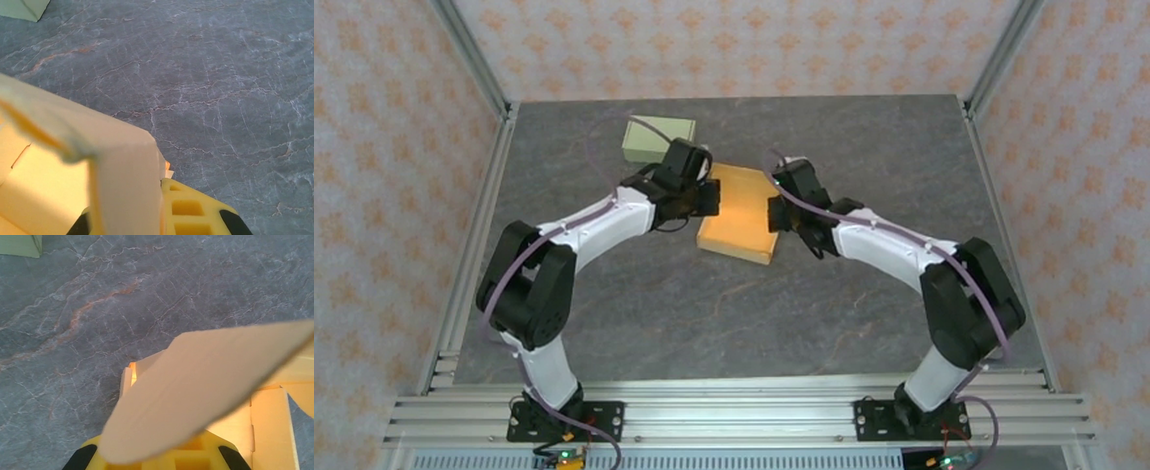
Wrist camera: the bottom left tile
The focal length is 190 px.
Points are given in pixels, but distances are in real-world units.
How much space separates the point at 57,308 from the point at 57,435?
0.373 feet

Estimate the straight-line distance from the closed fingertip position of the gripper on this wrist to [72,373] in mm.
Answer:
112

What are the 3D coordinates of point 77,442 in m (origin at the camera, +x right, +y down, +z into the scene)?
(-0.067, 0.078, 0.167)

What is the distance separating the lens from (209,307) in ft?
0.743

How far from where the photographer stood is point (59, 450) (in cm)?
16.2

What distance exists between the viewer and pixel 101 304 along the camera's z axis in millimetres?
192

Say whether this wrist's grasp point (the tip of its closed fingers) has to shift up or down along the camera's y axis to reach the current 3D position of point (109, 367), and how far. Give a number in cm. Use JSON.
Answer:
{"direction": "up", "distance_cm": 2.1}

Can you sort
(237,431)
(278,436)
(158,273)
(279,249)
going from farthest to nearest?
(279,249), (158,273), (237,431), (278,436)

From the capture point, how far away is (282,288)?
26.5 cm

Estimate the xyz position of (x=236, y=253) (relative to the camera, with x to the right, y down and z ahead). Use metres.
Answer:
(0.107, -0.130, 0.251)

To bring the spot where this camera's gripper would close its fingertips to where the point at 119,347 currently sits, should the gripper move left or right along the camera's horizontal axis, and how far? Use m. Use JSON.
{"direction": "left", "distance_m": 0.036}

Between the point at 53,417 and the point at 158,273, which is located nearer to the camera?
the point at 53,417

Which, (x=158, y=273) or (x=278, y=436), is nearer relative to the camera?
(x=278, y=436)

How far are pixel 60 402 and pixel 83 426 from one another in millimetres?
29

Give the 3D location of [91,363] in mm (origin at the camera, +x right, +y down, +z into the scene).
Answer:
(-59, 10, 180)

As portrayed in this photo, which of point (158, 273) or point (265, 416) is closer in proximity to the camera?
point (265, 416)

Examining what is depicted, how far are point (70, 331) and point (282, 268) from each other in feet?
0.959

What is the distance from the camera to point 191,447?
7.2 centimetres

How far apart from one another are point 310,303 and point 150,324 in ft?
0.800

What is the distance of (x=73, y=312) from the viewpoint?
18.3 centimetres

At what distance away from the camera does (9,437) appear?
0.506 ft

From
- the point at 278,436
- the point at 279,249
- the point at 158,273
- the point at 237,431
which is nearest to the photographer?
the point at 278,436

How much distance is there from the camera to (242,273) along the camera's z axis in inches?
9.79

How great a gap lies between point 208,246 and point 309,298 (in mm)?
170

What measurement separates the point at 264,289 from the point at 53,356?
0.873ft

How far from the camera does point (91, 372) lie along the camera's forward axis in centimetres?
17.9

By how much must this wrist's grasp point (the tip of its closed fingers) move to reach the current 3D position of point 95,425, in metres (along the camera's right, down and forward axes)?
(-0.055, 0.031, 0.079)
